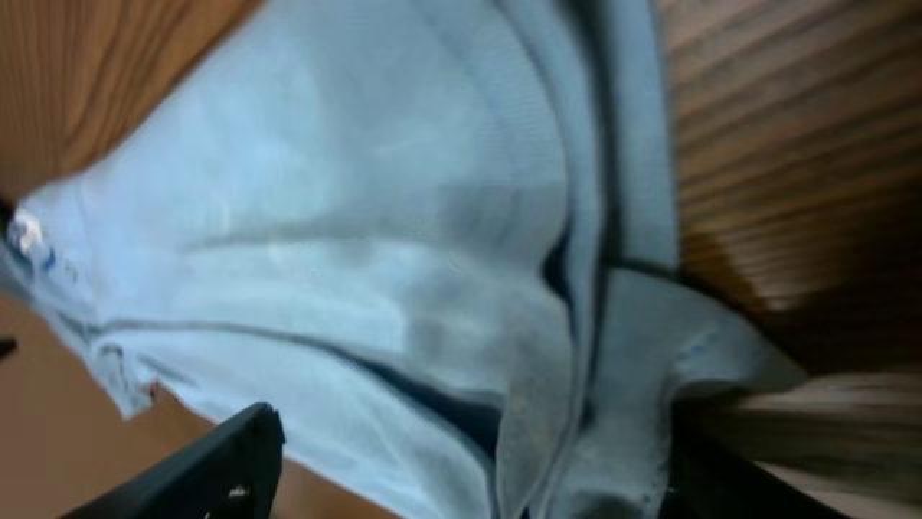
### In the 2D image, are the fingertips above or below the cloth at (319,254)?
The fingertips appear below the cloth at (319,254) in the 2D image.

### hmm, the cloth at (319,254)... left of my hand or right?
From what I can see, left.

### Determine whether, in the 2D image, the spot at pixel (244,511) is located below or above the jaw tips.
The spot at pixel (244,511) appears below the jaw tips in the 2D image.

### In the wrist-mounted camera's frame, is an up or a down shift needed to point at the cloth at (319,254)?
The gripper should go up.

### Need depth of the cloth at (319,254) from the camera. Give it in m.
Depth: 0.123 m.

